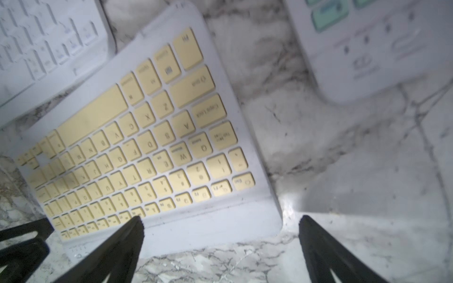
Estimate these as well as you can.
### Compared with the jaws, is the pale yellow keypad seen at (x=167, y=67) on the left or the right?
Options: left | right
left

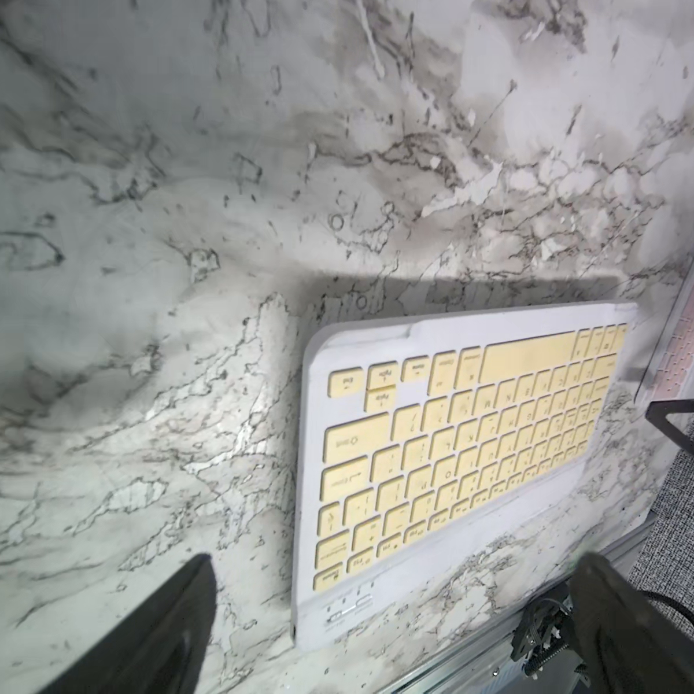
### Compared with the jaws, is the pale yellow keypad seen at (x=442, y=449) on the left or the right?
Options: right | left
right

